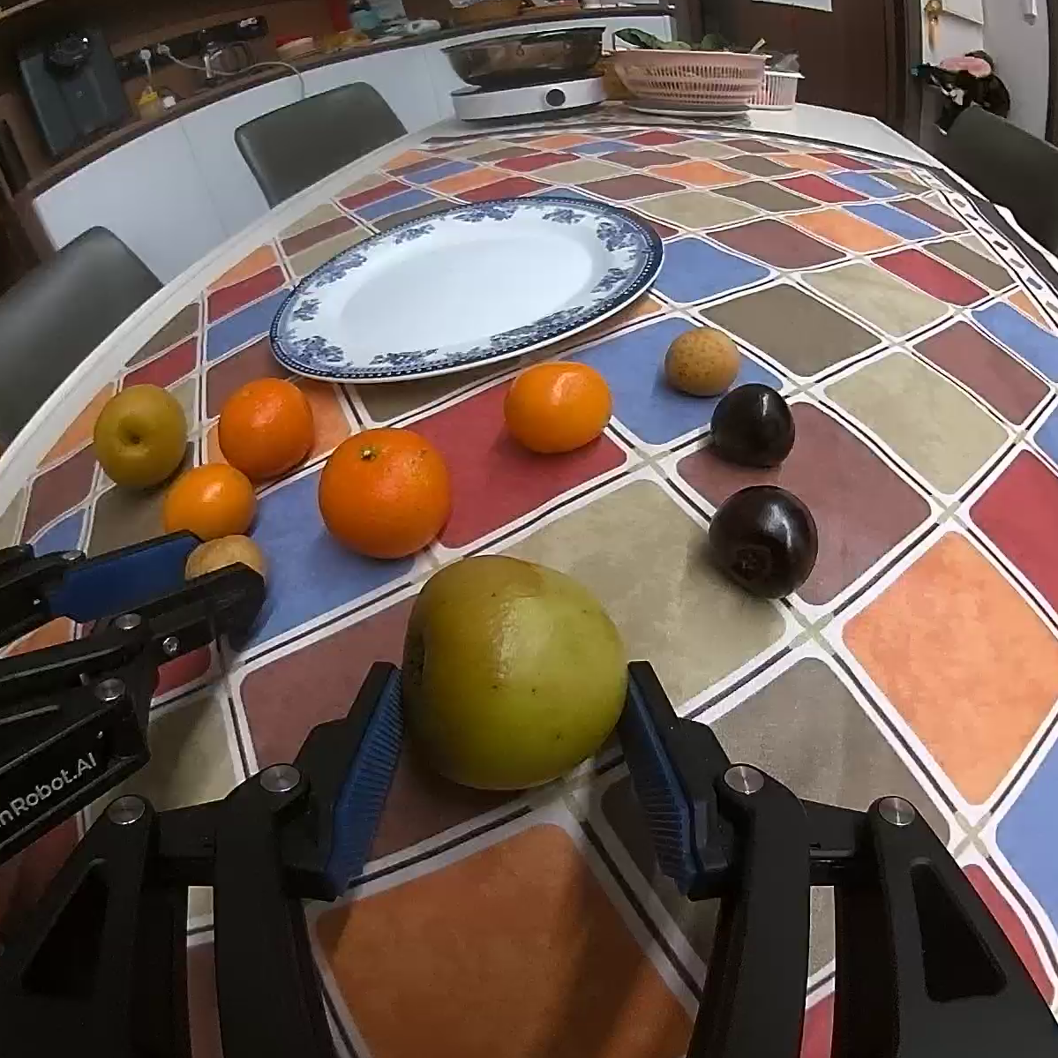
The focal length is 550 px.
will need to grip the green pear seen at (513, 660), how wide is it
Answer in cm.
To fit around the green pear seen at (513, 660), the fingers should spread 4.2 centimetres.
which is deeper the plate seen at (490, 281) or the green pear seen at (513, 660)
Depth comparison of the plate seen at (490, 281) and the green pear seen at (513, 660): the farther is the plate.
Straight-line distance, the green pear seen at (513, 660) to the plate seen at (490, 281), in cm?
The distance of the green pear seen at (513, 660) from the plate seen at (490, 281) is about 23.9 centimetres.
